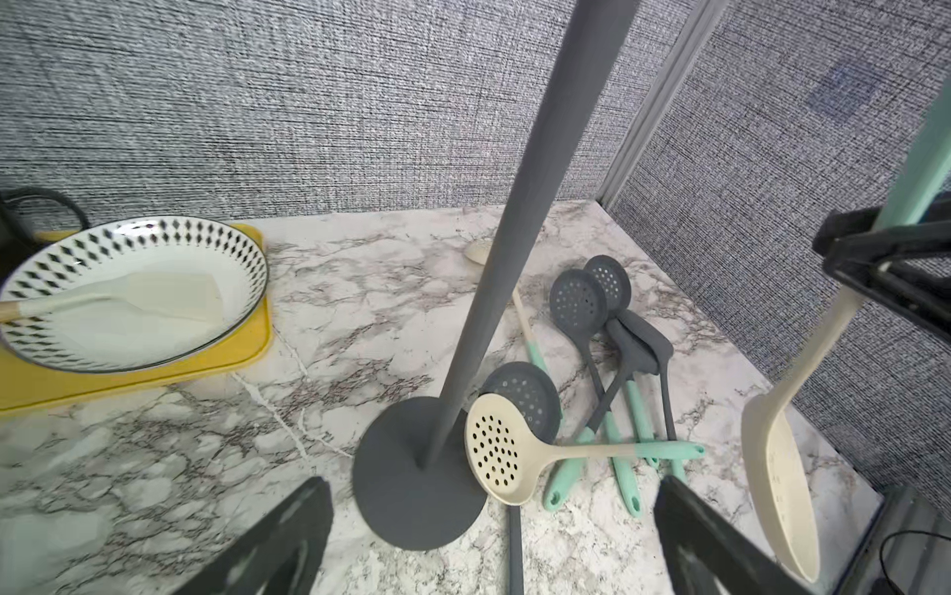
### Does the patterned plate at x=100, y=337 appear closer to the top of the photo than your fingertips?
yes

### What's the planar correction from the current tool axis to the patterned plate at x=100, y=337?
36.6 centimetres to the left, 8.1 centimetres down

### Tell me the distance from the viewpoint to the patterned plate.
around 31.4 centimetres

